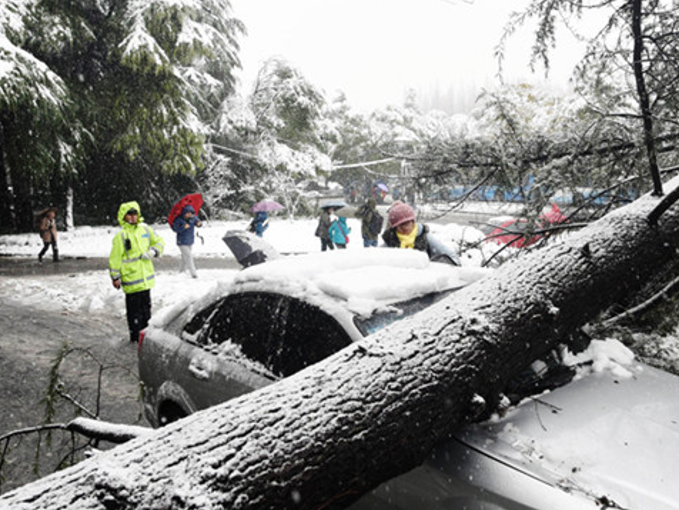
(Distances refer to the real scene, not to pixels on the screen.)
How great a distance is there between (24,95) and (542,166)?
45.2ft

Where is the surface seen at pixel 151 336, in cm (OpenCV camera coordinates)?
(-141, 63, 452)

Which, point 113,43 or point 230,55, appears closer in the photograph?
point 113,43

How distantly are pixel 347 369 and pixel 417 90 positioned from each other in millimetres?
44249

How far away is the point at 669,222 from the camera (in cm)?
381

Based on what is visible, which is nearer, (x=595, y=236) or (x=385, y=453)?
(x=385, y=453)

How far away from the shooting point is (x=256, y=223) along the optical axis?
14.7 m

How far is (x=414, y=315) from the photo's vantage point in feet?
10.7

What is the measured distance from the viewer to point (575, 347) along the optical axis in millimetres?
3506

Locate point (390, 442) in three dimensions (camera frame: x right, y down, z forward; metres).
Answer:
(0.22, 0.79, 2.43)

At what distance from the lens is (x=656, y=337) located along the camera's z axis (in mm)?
5880

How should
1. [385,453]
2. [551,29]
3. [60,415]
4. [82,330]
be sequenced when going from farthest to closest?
1. [82,330]
2. [60,415]
3. [551,29]
4. [385,453]

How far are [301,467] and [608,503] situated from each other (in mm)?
1220

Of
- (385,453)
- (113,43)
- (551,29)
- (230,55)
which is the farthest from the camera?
(230,55)

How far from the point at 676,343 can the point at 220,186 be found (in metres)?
22.2

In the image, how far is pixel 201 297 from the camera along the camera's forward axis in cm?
439

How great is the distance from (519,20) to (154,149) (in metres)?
17.1

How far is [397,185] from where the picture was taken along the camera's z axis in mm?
7376

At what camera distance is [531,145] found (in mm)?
5976

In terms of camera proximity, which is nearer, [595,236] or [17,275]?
[595,236]

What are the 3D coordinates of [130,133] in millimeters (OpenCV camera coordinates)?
(-6652, -3841, 19631)

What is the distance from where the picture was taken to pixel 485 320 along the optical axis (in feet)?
9.47

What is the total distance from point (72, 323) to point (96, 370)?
2634 millimetres
